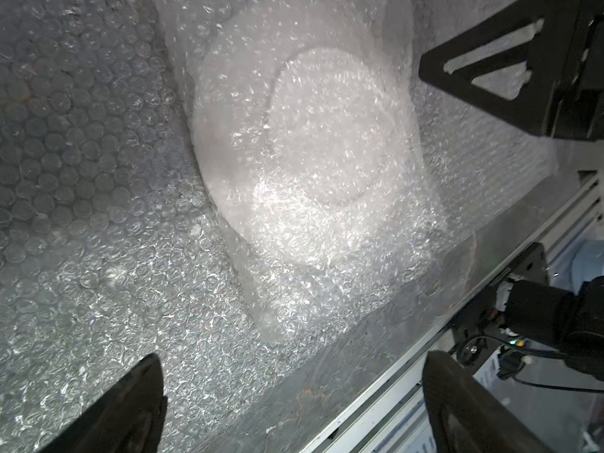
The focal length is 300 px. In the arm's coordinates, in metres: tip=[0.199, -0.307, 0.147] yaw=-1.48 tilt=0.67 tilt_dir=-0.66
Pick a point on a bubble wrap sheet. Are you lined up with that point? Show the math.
Bubble wrap sheet: pixel (48, 260)
Going straight down, the gripper lands at: (206, 287)
Offset right in the picture ≈ -0.086 m
Offset up in the picture ≈ 0.024 m
Picture right, in the arm's axes = (cos(yaw), sin(yaw)) = (cos(-1.48), sin(-1.48)) = (0.091, -0.996)
Picture up, in the arm's axes = (-sin(yaw), cos(yaw)) = (0.996, 0.091)
Move = offset right · picture right + offset up · picture up = -0.086 · (0.091, -0.996) + 0.024 · (0.996, 0.091) = (0.016, 0.088) m
Goal = tip + move = (0.199, -0.307) + (0.016, 0.088) = (0.215, -0.219) m
Length of the move = √(0.016² + 0.088²) = 0.089 m
Lined up (within 0.02 m)? 0.089 ≥ 0.02, so no
